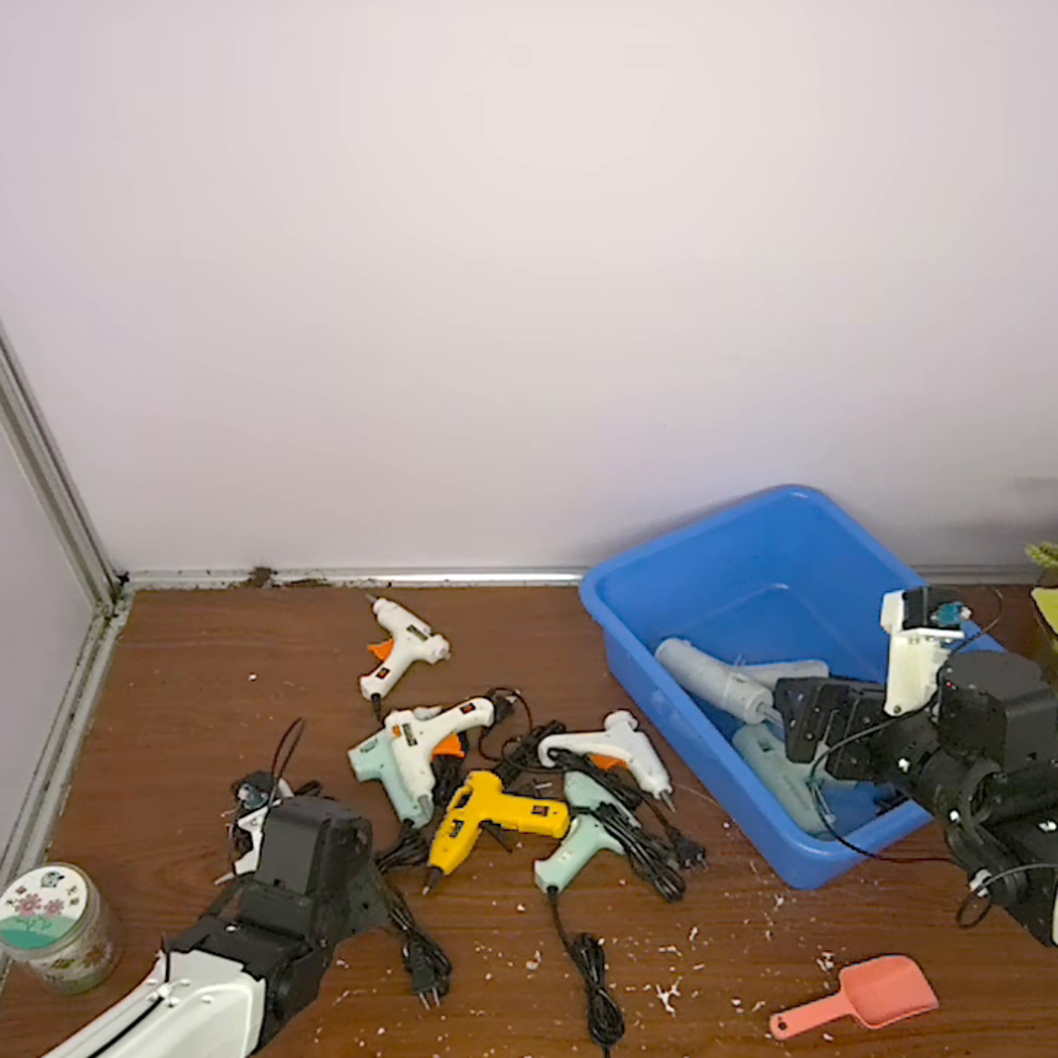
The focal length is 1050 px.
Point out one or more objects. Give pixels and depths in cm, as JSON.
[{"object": "small mint glue gun", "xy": [590, 834], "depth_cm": 99.3}, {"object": "pink plastic scoop", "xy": [892, 987], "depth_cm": 91.2}, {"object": "small white glue gun", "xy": [411, 639], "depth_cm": 117.4}, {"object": "black power cord with plug", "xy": [607, 1019], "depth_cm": 89.7}]
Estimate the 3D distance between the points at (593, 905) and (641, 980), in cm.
8.6
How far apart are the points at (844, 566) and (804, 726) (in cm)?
41.1
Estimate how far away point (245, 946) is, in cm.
65.0
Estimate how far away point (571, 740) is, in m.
1.065
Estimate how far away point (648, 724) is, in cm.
109.4
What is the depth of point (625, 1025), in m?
0.899
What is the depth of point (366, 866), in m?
0.829
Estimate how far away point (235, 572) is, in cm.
129.3
